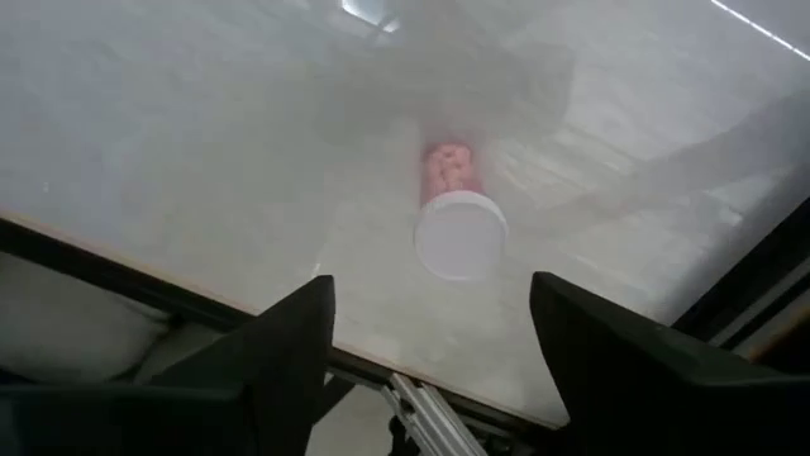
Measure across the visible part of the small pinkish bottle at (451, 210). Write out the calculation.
Actual size ~ 2.3 cm
Edge pixels: (423, 208), (503, 216)
Apparent size = sqrt((503 - 423)**2 + (216 - 208)**2) = 80 px
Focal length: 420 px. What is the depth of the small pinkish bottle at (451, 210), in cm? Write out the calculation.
Distance = focal length * actual size / apparent size = 420 * 2.3 / 80 = 12.1 cm
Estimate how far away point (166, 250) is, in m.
0.211
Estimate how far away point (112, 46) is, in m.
0.162
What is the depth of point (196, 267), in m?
0.215
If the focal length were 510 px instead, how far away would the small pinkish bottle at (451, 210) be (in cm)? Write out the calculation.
Distance = focal length * actual size / apparent size = 510 * 2.3 / 80 = 14.7 cm
